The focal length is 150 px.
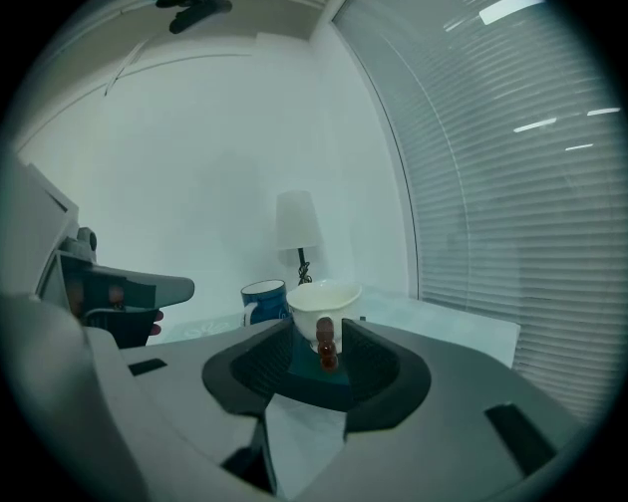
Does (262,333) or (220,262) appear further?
(220,262)

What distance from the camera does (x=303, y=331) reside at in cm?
16.6

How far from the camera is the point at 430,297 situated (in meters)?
0.394

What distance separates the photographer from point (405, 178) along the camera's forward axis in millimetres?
400

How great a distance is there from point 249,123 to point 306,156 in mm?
285

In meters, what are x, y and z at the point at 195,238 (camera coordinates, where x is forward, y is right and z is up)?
(0.434, -0.399, 0.041)

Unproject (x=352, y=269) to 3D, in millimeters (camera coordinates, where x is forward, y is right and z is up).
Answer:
(671, 175, -84)

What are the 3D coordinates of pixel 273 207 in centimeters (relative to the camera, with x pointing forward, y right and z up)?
(53.6, -15.0, 16.1)

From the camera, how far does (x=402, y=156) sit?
394mm

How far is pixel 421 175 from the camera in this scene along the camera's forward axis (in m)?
0.363

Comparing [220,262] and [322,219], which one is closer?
[220,262]

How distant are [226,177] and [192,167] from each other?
139 mm

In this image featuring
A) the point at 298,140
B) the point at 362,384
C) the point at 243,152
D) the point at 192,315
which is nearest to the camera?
the point at 362,384

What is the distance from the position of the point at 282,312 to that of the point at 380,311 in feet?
0.981

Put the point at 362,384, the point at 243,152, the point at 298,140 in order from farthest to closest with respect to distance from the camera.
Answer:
the point at 298,140 > the point at 243,152 > the point at 362,384

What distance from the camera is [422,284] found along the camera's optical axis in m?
0.416

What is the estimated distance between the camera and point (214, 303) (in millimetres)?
457

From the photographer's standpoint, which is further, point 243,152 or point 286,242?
point 243,152

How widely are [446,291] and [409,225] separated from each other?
22.8 centimetres

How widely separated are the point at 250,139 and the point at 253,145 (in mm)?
32

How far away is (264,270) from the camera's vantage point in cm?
52.7

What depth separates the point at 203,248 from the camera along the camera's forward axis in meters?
0.445

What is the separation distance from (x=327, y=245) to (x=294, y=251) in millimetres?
142
